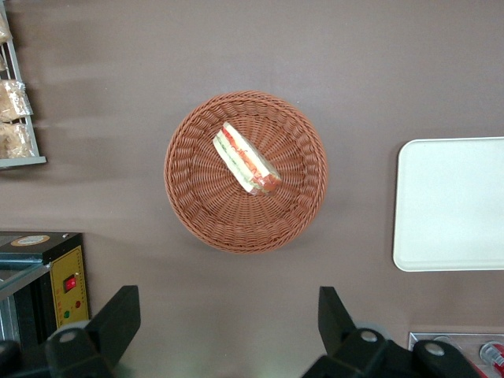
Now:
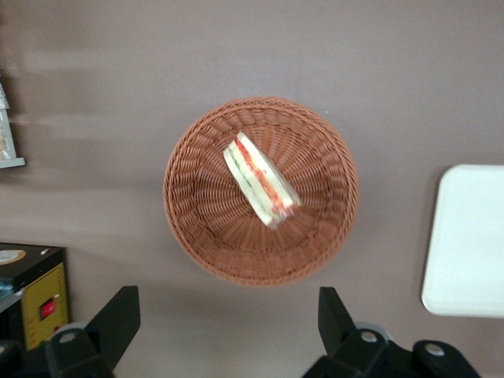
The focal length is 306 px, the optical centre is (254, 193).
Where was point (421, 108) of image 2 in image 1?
[377, 93]
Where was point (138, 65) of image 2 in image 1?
[138, 73]
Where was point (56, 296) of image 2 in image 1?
[76, 274]
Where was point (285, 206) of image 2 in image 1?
[263, 176]
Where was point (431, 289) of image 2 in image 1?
[401, 250]
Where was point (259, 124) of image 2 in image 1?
[241, 115]
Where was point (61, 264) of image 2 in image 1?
[79, 246]
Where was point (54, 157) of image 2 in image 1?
[71, 154]
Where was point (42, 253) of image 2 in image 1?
[63, 236]
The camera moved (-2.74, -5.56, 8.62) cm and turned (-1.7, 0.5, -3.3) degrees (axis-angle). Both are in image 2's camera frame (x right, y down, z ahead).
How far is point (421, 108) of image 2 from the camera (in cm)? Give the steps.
Match in image 1: (377, 93)
Lens distortion: small
With the camera's turn undone = (377, 93) rotated by (1.7, -0.5, 3.3) degrees = (381, 90)
Shift in x = 381 - 421 = -40 px
Pixels from centre = 381 - 254 = 127 px
Depth = (focal length * move right - pixels from centre * move ahead) / shift = (306 * (-2.74) - 127 * 8.62) / (-40) = (-838.44 - 1094.74) / (-40) = -1933.18 / (-40) = 48.3 cm
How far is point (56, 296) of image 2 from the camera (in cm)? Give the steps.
Match in image 1: (76, 274)
Lens distortion: small
With the camera's turn undone = (76, 274) rotated by (1.7, -0.5, 3.3) degrees = (70, 254)
Shift in y = 254 - 296 = -42 px
Pixels from centre = 254 - 193 = 61 px
Depth = (focal length * move down - pixels from centre * move ahead) / shift = (306 * (-5.56) - 61 * 8.62) / (-42) = (-1701.36 - 525.82) / (-42) = -2227.18 / (-42) = 53.0 cm
